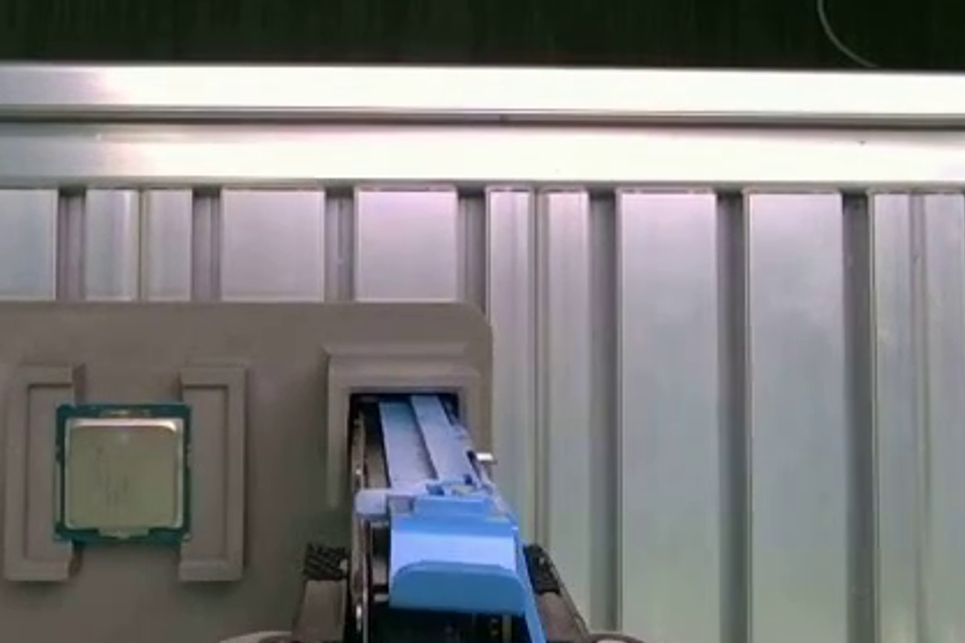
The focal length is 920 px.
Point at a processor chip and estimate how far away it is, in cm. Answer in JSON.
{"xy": [123, 454], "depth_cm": 24.6}
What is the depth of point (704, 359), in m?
0.28
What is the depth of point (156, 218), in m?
0.27
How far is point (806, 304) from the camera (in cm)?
27.7
